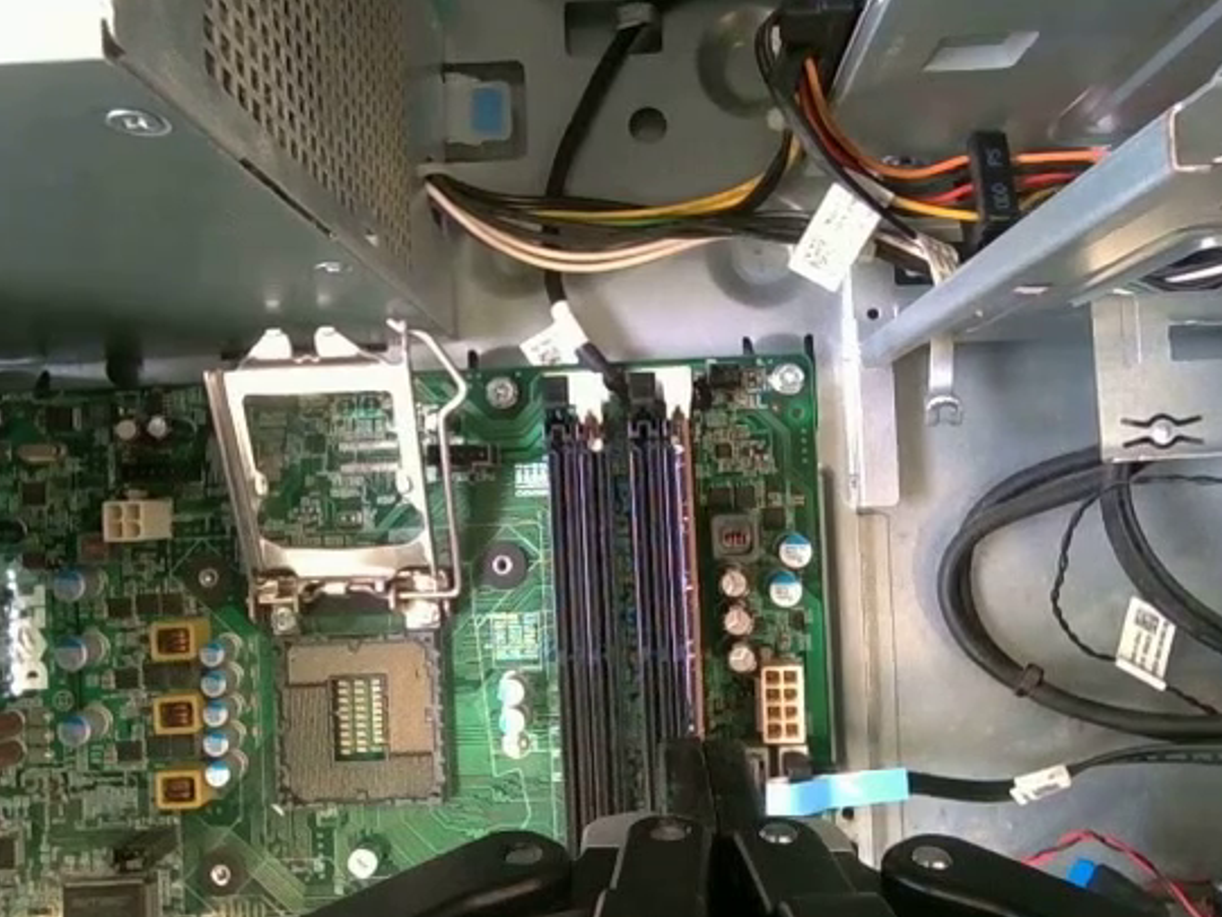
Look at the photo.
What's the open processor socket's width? 3.9 centimeters.
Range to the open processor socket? 22.3 centimeters.
